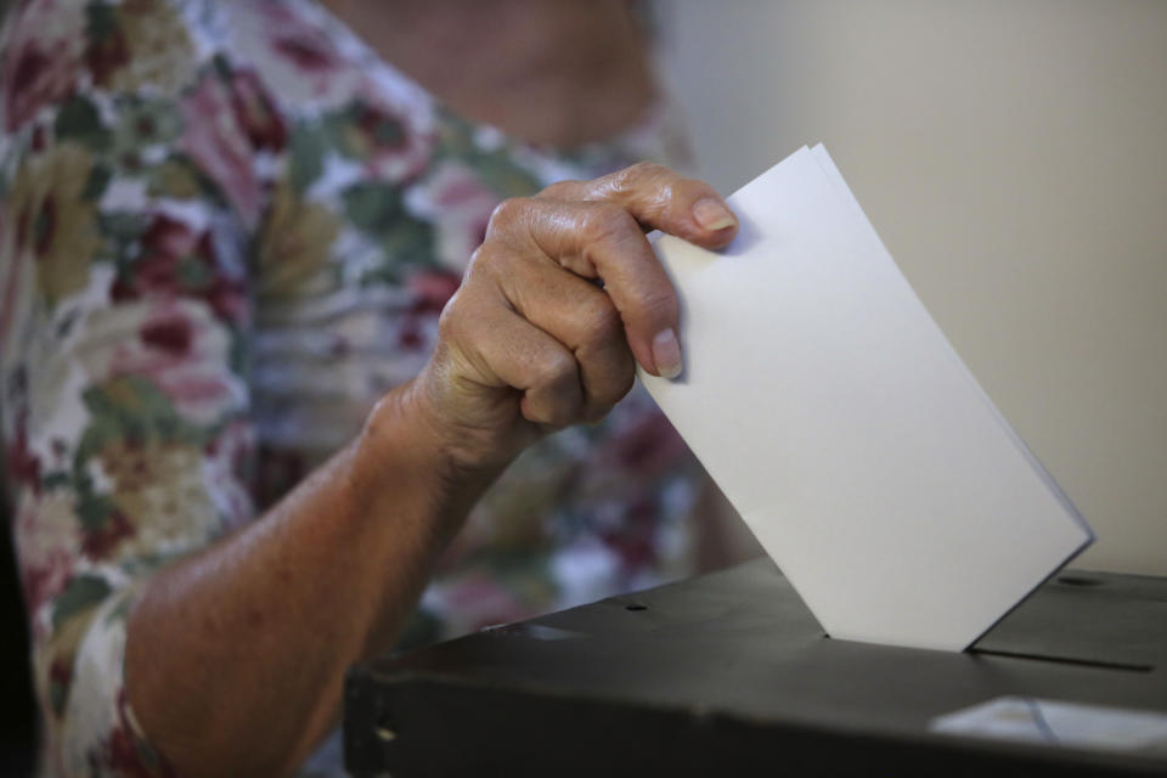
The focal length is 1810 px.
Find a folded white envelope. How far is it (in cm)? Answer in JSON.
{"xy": [852, 423], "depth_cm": 67.5}
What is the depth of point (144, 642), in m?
0.912
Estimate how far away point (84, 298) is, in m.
0.993
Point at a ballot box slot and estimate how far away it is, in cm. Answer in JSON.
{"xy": [1061, 660], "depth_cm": 65.8}
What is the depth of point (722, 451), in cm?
69.9
